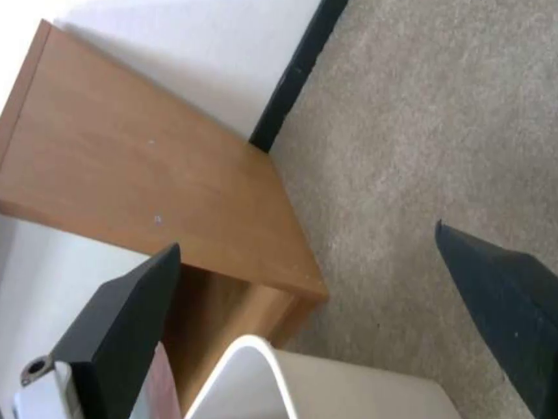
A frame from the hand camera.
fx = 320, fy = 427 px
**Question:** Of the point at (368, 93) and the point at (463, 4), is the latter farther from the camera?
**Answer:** No

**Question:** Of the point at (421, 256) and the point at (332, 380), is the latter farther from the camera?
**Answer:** No

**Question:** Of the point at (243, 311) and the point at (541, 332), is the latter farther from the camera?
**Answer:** No

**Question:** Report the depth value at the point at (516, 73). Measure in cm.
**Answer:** 38.6 cm

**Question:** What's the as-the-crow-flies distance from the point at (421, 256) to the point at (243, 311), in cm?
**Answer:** 29.9 cm

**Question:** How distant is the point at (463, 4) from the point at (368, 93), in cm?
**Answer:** 16.7 cm

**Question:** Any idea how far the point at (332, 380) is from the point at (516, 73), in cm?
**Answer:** 37.5 cm

